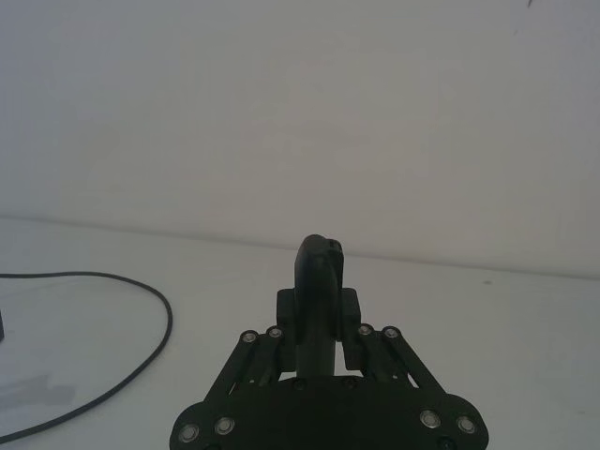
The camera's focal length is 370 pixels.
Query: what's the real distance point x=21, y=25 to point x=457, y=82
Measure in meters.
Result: 0.507 metres
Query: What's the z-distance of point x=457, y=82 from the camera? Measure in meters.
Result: 0.403 metres
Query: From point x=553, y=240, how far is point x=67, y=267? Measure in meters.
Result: 0.619 metres
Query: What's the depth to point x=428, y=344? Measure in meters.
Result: 0.356 metres
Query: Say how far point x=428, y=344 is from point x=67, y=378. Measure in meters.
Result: 0.328 metres
